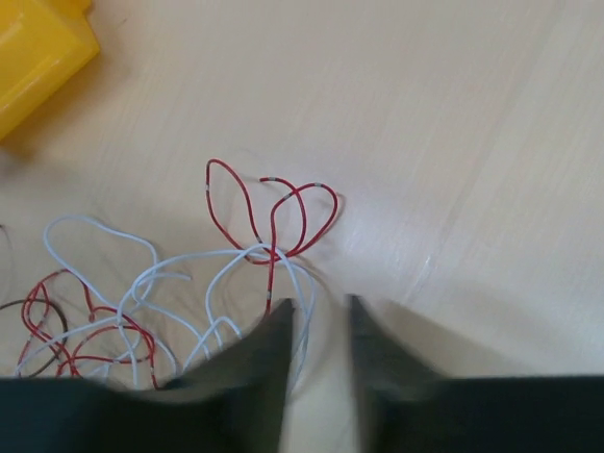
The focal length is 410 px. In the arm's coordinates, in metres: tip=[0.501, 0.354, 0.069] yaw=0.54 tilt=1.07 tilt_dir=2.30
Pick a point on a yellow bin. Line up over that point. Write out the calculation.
Yellow bin: at (47, 39)
Where the gripper would land: (344, 308)
Gap right in the picture ≈ -0.133 m
Gap up in the picture ≈ 0.129 m
Picture right, in the arm's axes = (cos(yaw), sin(yaw)) = (cos(0.54), sin(0.54)) = (0.858, 0.514)
Picture up, in the arm's axes = (-sin(yaw), cos(yaw)) = (-0.514, 0.858)
Move = gap right × picture right + gap up × picture up = -0.133 × (0.858, 0.514) + 0.129 × (-0.514, 0.858) = (-0.180, 0.042) m
New position = tip + move = (0.501, 0.354) + (-0.180, 0.042) = (0.321, 0.396) m
Length of the move = √((-0.180)² + 0.042²) = 0.185 m
Already lined up (within 0.02 m)? 0.185 ≥ 0.02, so no
